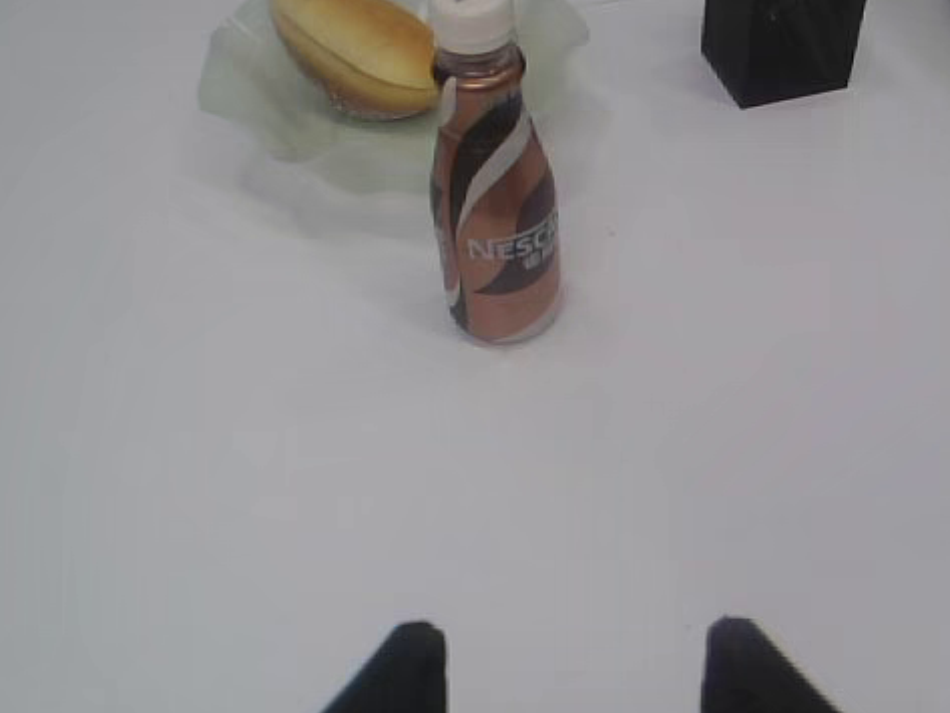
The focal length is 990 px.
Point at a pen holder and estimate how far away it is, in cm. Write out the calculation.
Location: (788, 41)
Edge pixels: (701, 45), (856, 45)
Size in the image = 856 - 701 = 155 px
True size ≈ 9.4 cm
Distance = focal length * true size / size in the image = 990 * 9.4 / 155 = 60.0 cm
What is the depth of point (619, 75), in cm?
62.5
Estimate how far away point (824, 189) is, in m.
0.545
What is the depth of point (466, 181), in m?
0.411
